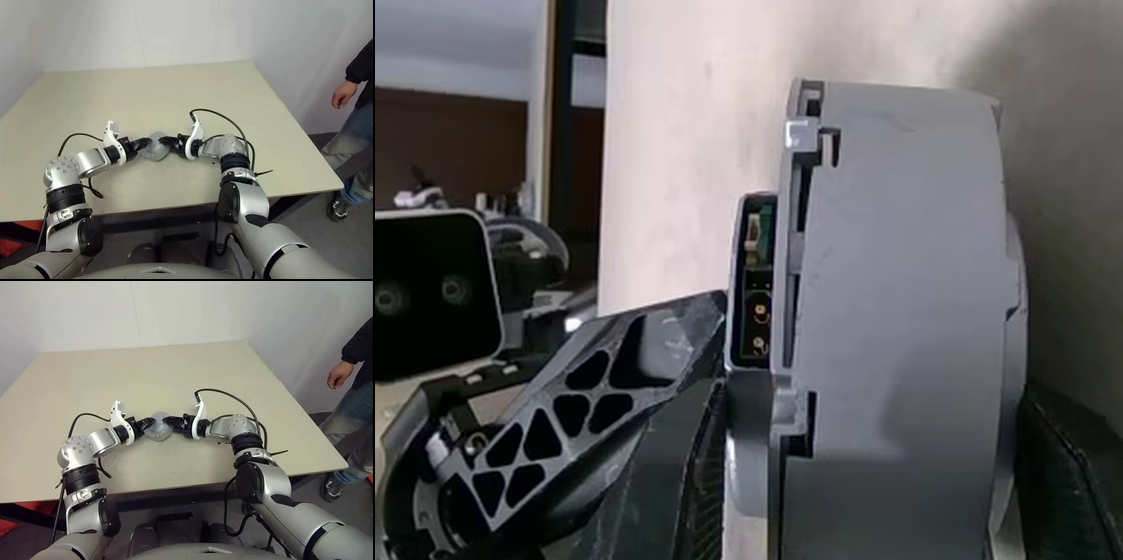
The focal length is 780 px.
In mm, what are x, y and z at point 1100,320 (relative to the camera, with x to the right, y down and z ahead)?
(50, 6, 108)

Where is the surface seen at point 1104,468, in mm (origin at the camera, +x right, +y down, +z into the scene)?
(34, 18, 73)

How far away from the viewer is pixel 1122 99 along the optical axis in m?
0.11

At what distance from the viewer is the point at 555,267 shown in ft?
0.76

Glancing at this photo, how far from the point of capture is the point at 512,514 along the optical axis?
14.4 centimetres

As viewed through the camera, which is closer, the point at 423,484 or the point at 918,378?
the point at 918,378

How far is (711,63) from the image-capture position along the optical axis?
339mm

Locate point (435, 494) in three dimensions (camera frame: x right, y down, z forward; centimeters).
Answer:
(-6.4, 4.4, 16.1)

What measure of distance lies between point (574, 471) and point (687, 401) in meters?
0.06

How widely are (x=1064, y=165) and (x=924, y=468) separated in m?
0.06

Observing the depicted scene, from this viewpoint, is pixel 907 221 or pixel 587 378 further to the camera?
pixel 587 378

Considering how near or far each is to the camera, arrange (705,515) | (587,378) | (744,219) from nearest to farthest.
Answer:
(705,515), (744,219), (587,378)

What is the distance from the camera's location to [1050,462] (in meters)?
0.08

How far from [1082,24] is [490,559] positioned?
5.32 inches

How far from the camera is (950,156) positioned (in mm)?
90

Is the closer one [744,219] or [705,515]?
[705,515]

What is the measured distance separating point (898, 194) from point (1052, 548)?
1.62 inches

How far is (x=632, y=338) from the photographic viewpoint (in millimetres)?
142

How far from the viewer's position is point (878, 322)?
8.2cm

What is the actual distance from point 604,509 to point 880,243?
0.04m

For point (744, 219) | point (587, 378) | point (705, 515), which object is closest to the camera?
point (705, 515)

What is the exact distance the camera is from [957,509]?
8.2 cm
